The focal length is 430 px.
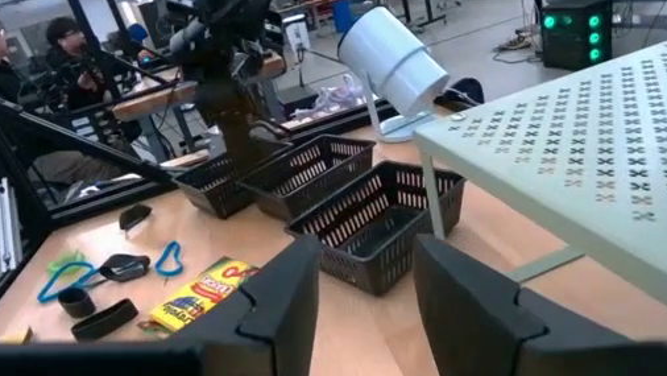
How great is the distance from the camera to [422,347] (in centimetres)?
31.2

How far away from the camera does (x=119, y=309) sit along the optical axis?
42.5 cm

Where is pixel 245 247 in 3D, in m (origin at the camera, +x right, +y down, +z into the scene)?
(-0.104, 0.070, 0.507)

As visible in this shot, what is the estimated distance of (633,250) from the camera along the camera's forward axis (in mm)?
134

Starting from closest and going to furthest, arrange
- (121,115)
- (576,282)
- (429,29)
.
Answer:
(576,282)
(121,115)
(429,29)

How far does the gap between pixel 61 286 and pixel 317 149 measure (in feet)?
1.232

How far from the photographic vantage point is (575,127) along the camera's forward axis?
22.0 cm

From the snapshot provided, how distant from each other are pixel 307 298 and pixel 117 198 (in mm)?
741

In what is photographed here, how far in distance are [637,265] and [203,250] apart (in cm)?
47.2

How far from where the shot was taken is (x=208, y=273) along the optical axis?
0.453 m

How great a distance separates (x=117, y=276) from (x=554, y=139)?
48.1cm

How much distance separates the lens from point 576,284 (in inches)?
12.91

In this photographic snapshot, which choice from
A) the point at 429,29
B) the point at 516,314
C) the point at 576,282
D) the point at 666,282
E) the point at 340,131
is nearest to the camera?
the point at 516,314

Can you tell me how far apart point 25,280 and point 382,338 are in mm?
516

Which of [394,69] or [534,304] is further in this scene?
[394,69]

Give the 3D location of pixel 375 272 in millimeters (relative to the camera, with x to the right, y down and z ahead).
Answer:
(34, 70, 359)

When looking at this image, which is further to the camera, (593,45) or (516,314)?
(593,45)

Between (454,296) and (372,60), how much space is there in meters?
0.592

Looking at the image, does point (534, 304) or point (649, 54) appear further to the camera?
point (649, 54)

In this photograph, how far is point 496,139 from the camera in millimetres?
231

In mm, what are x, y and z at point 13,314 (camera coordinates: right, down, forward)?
(-379, 150, 503)

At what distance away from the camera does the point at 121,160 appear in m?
0.714

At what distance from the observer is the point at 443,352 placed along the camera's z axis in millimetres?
87
